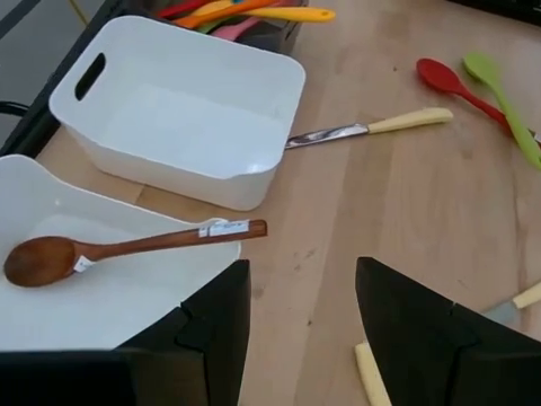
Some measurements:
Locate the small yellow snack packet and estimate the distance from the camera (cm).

not in the image

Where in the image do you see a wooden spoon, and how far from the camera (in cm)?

(117, 248), 27.4 cm

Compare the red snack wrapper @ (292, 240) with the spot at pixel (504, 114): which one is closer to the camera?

not visible

